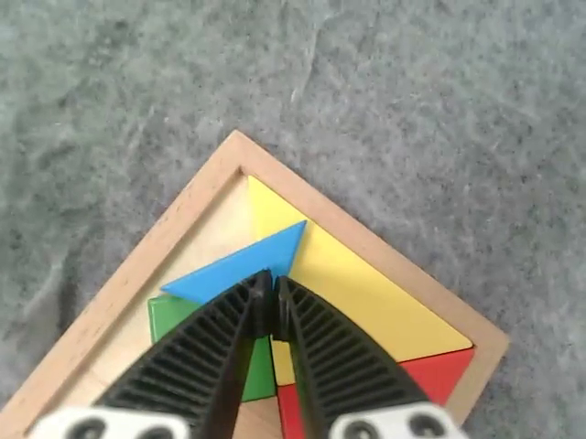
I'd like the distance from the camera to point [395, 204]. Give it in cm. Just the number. 15.4
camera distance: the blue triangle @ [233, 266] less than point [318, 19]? yes
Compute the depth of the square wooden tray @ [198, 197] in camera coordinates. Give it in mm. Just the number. 139
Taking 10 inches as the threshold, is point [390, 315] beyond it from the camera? no
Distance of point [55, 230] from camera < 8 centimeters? no
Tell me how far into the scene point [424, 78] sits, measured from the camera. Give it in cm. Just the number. 16.1
